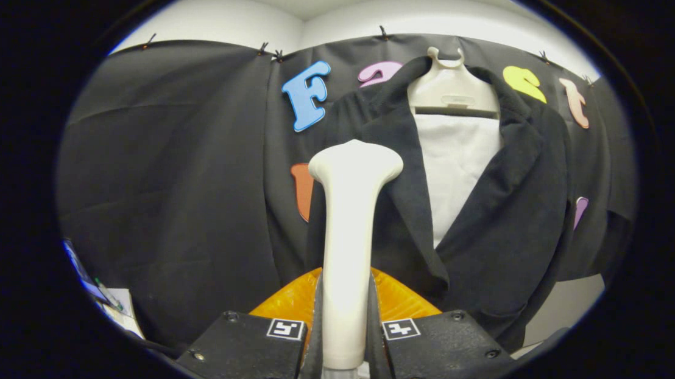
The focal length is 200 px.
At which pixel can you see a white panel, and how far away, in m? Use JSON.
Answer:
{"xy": [459, 164], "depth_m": 0.212}

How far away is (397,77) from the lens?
0.229 meters

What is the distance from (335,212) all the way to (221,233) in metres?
0.800

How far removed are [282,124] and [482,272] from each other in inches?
36.62

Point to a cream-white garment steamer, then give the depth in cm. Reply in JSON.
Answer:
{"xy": [349, 237], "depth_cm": 12.6}

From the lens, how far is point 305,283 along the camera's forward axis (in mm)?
113

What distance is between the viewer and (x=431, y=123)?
0.739 ft

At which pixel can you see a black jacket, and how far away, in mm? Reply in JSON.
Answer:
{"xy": [501, 225], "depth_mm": 174}

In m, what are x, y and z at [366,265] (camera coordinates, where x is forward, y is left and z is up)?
(0.117, -0.018, -0.056)

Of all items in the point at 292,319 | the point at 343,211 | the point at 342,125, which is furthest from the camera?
the point at 342,125

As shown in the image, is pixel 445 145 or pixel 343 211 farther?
pixel 445 145

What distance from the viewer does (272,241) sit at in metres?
0.955

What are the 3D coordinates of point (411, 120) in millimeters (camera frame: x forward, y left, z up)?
(227, -95, 104)

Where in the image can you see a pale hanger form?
[452,88]

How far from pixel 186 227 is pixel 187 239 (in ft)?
0.200

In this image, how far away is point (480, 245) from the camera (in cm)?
18.9

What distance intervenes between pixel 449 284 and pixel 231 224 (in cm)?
83.6

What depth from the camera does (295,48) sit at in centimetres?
78.1

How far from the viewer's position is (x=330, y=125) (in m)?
0.325

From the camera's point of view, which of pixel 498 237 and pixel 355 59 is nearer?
pixel 498 237

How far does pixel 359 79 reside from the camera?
0.677m
